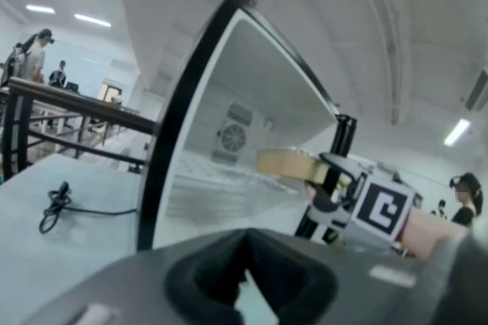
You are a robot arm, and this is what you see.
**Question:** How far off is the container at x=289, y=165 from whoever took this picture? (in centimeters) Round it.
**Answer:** 21

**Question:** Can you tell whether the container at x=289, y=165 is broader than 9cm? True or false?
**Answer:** false

